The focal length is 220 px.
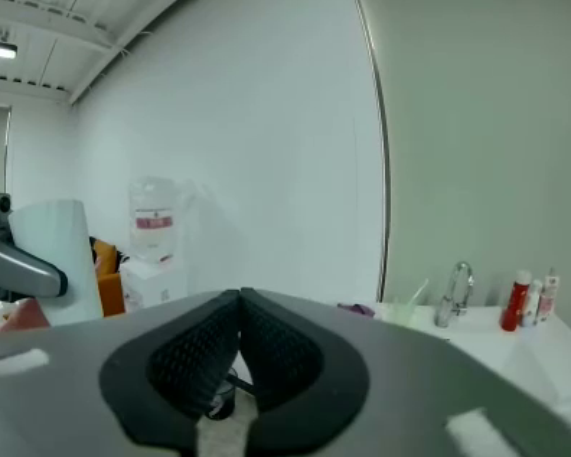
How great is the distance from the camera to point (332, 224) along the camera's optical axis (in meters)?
0.895

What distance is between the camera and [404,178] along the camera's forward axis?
0.889 m

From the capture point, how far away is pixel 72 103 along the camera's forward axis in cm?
197.3

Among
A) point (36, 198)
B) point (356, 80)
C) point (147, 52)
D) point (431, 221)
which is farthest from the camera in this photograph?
point (36, 198)

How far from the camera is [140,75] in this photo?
1286 mm

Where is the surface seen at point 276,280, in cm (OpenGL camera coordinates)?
(-4.1, -24.4, -104.1)

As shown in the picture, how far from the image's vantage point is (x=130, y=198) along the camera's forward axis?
3.050 feet

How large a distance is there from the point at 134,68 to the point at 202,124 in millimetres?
1226

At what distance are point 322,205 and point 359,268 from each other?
0.954ft

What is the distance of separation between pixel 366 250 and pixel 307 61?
83.5 cm

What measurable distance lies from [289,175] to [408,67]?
0.748 metres

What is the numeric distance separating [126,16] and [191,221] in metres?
1.946

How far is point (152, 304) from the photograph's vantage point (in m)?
0.976

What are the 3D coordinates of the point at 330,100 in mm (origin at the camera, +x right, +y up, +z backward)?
(206, 513, -802)

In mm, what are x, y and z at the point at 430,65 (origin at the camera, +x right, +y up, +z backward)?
(688, 670, -743)

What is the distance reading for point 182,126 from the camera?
1.148 meters

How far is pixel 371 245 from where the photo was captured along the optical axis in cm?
84.8

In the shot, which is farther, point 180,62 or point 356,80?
point 180,62

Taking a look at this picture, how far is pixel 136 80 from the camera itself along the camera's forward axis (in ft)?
4.319

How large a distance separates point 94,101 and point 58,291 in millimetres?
3135

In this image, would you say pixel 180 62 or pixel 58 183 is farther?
pixel 58 183

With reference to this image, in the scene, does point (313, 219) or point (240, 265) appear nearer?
point (313, 219)

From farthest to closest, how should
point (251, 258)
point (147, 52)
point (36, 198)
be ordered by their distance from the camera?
point (36, 198) > point (147, 52) > point (251, 258)
